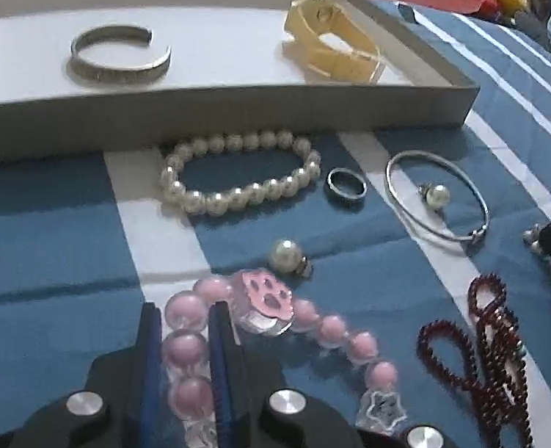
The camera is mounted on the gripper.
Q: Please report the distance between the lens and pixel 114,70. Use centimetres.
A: 23.5
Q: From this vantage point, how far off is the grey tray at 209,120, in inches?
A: 8.4
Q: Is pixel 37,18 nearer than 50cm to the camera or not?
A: Yes.
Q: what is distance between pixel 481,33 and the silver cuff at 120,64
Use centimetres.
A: 52.3
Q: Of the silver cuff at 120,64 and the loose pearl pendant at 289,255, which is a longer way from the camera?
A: silver cuff
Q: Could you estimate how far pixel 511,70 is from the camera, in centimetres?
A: 47.2
